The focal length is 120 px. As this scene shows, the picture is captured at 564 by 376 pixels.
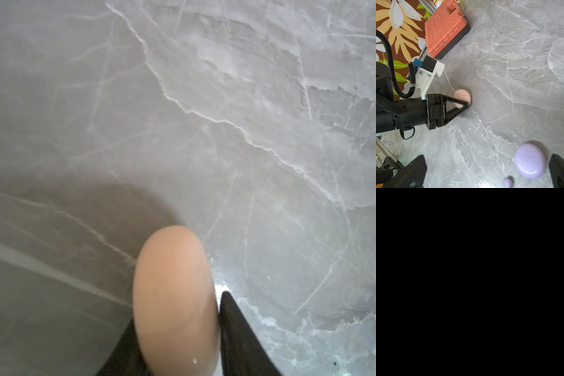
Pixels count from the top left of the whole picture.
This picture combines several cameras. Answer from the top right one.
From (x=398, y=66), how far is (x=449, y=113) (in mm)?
538

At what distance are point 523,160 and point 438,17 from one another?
608 mm

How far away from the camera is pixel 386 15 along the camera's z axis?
64.1 centimetres

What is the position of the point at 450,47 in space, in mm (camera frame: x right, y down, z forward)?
(-73, -176, 507)

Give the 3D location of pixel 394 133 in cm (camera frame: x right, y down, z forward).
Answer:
(-30.7, 15.2, 55.3)

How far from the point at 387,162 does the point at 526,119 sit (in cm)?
50.3

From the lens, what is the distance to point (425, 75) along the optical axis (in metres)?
0.280

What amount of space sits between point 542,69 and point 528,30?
0.126 m

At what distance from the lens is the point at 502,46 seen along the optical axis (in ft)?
1.127

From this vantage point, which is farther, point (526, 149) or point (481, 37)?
point (481, 37)

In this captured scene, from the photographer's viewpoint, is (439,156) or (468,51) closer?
(439,156)

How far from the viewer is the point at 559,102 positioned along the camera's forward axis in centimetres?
20.5

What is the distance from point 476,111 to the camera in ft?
1.049

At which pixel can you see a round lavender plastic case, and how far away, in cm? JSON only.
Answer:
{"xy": [530, 161], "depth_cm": 18.9}

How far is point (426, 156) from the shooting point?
38.2 cm

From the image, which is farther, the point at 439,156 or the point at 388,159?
the point at 388,159

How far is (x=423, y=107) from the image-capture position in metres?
0.276

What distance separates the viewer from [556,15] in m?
0.268
